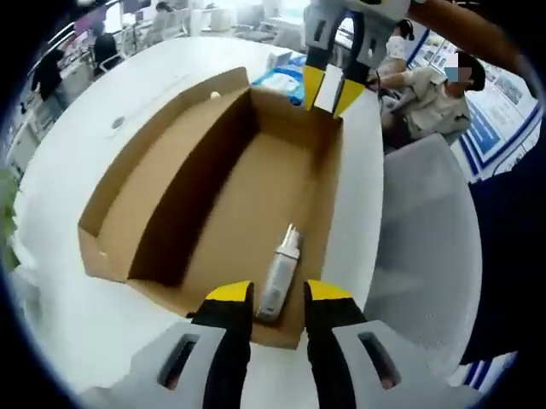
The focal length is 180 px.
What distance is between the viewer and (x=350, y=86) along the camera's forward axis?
0.454 feet

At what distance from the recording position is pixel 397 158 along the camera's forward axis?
0.334m

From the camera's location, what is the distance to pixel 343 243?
0.250 metres

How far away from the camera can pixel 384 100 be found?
90.1cm

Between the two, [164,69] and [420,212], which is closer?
[420,212]

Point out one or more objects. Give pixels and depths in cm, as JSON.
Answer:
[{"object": "white table", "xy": [153, 77], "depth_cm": 34.8}]

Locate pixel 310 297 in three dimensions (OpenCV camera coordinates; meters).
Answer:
(0.017, 0.051, 0.086)

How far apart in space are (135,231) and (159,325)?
133mm

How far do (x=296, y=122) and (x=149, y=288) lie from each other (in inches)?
11.44

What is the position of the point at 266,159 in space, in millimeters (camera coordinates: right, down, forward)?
(-20, -68, 279)

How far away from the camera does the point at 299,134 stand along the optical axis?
0.936 feet

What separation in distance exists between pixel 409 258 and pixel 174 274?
350 millimetres

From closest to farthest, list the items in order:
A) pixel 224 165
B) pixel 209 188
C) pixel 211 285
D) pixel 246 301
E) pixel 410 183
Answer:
pixel 246 301
pixel 211 285
pixel 209 188
pixel 224 165
pixel 410 183

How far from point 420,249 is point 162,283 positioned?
37.3 centimetres

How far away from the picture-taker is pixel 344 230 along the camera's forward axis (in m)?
0.260

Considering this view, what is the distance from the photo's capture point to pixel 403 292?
0.210m

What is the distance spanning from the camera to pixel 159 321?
0.151 m

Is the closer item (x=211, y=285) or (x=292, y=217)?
(x=211, y=285)
